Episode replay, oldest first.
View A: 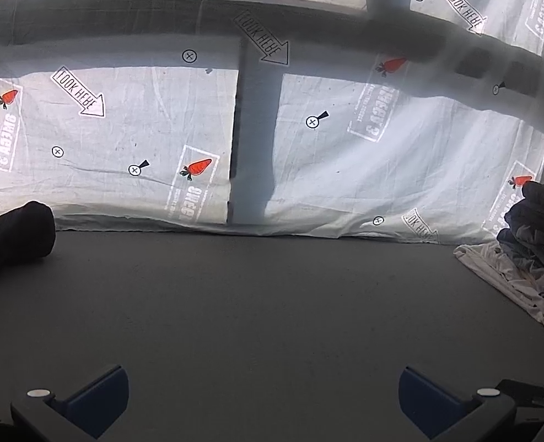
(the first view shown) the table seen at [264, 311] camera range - 65.6 centimeters.
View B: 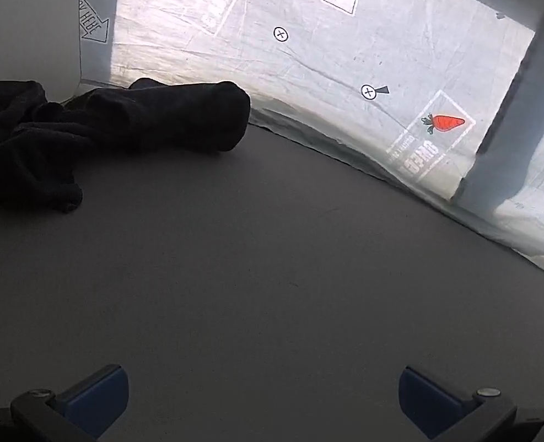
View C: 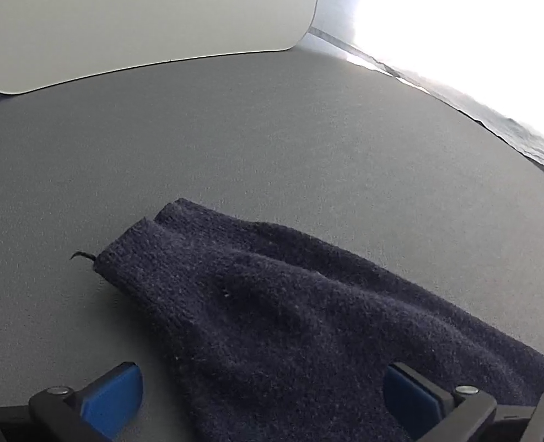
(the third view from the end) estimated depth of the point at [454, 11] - 80.2 centimeters.
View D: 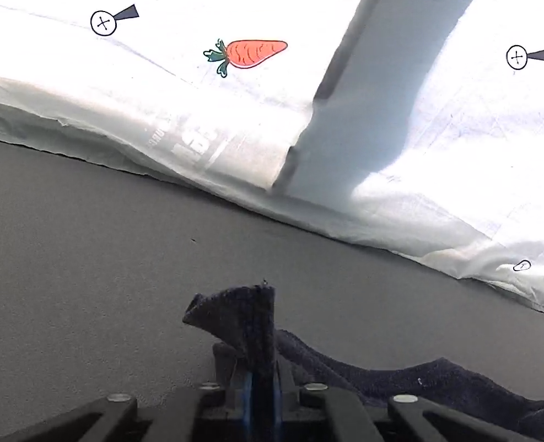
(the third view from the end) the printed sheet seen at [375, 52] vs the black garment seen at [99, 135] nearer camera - The black garment.
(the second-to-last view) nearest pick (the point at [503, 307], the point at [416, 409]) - The point at [416, 409].
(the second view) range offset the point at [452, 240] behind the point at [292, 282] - 15.9 centimeters.
